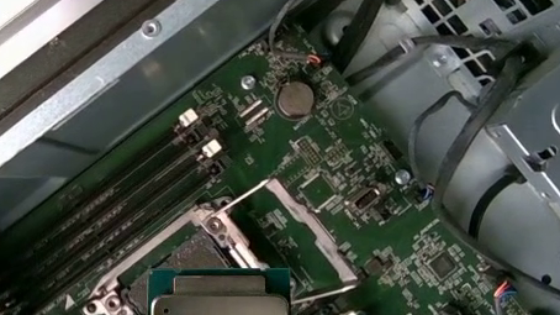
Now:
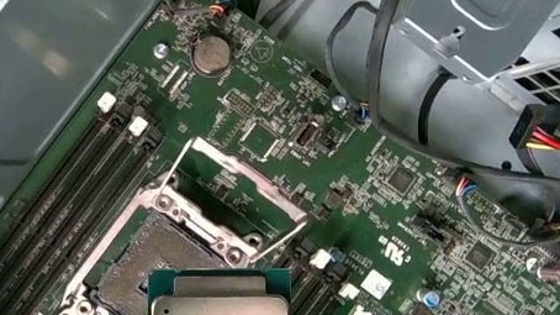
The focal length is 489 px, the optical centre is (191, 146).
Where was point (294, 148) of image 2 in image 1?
[348, 208]
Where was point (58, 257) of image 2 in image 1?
[101, 249]
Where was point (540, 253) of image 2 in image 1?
out of view
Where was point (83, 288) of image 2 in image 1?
[115, 284]
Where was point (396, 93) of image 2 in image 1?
[458, 181]
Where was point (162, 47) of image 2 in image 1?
[250, 79]
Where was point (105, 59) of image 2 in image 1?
[195, 77]
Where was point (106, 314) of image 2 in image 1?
[131, 314]
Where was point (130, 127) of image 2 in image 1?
[203, 147]
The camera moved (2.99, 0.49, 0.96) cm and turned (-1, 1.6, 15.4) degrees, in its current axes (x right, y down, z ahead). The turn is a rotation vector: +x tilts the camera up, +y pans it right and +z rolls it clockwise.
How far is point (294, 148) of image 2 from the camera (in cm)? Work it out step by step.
In image 1: (348, 208)
Lens distortion: small
With the camera's turn undone = (348, 208) rotated by (1, -1.6, -15.4) degrees = (343, 157)
Shift in x = 343 - 294 = 49 px
Pixels from centre = 343 - 191 = 152 px
Depth = (focal length * move right - pixels from centre * move ahead) / shift = (489 * 2.99 - 152 * 0.96) / 49 = (1462.11 - 145.92) / 49 = 1316.19 / 49 = 26.9 cm
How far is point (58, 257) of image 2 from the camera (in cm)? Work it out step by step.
In image 1: (101, 249)
Lens distortion: small
With the camera's turn undone = (101, 249) rotated by (1, -1.6, -15.4) degrees = (117, 263)
Shift in x = 117 - 58 = 59 px
Pixels from centre = 117 - 191 = -74 px
Depth = (focal length * move right - pixels from centre * move ahead) / shift = (489 * 2.99 - (-74) * 0.96) / 59 = (1462.11 - (-71.04)) / 59 = 1533.15 / 59 = 26.0 cm
